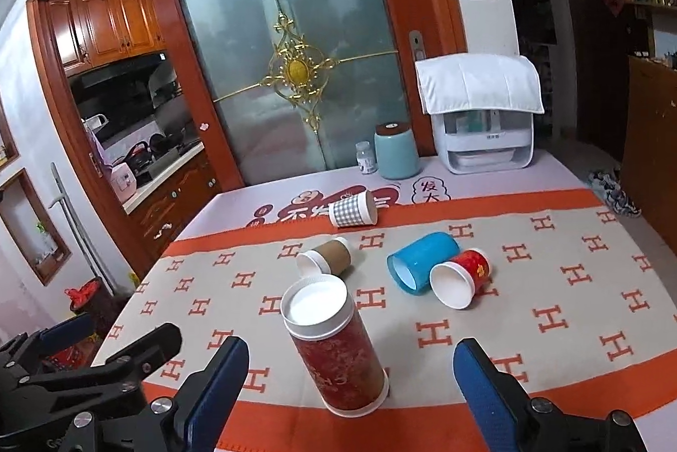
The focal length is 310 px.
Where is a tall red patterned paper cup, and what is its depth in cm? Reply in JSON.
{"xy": [325, 325], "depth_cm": 25.7}
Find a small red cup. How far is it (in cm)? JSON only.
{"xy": [455, 280], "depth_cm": 42.4}
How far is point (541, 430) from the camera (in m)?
0.068
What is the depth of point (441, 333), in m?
0.413
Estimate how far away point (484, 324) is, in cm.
40.5
